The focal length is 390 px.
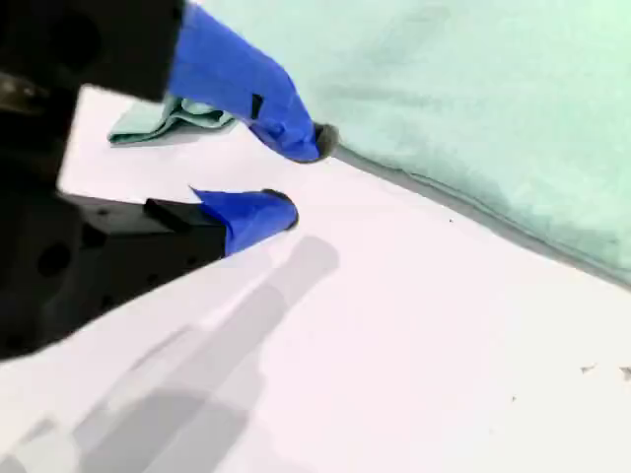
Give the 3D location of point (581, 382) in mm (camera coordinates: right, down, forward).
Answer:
(60, 32, 87)

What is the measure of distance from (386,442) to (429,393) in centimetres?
1.6

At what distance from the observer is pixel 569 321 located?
0.096 metres

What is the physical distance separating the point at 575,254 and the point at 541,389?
0.125 feet

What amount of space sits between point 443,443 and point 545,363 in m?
0.031

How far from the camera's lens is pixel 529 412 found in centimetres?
8.8

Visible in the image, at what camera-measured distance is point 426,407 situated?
9.6 centimetres

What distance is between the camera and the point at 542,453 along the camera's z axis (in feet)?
0.270

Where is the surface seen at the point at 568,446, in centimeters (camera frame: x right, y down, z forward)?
(5.3, 4.3, 8.1)

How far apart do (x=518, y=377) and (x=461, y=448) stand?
0.022m

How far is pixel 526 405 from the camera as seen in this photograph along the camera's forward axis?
0.291 feet

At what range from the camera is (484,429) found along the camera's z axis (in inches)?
3.50

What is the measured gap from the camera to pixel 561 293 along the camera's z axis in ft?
0.330

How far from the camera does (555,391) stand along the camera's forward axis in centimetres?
8.8

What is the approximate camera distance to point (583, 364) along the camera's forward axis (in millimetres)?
89

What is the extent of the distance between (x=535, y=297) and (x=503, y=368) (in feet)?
0.071

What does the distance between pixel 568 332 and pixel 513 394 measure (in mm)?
21

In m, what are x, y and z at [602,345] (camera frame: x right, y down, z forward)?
(0.067, 0.024, 0.090)
